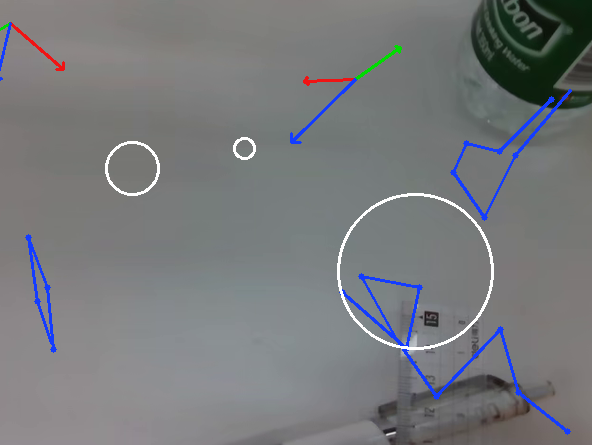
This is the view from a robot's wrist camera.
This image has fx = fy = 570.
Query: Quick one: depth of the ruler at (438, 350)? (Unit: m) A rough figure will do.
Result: 0.20 m
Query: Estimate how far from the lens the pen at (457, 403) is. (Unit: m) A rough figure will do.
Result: 0.19 m
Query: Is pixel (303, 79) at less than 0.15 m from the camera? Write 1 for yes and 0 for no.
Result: 0
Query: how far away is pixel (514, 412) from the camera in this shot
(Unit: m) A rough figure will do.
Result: 0.19 m
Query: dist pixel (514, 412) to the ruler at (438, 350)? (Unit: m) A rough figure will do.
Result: 0.03 m
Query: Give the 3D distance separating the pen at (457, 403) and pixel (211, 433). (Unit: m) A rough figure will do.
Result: 0.08 m
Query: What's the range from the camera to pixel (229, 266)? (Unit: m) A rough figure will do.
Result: 0.21 m
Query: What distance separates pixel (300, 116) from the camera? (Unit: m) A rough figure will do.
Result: 0.24 m
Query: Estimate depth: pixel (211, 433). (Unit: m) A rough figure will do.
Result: 0.19 m
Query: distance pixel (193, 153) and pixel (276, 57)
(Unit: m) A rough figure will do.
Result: 0.06 m
